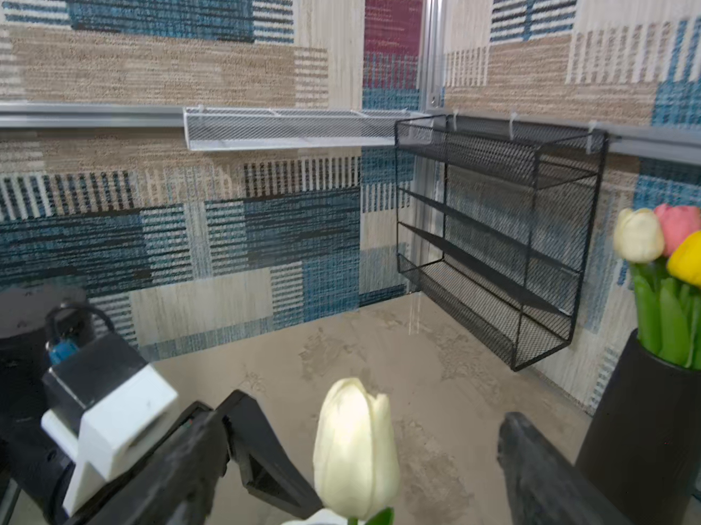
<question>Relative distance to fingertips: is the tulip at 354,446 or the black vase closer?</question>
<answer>The tulip</answer>
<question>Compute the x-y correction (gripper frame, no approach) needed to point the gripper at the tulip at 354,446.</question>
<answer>1 mm left and 38 mm down</answer>
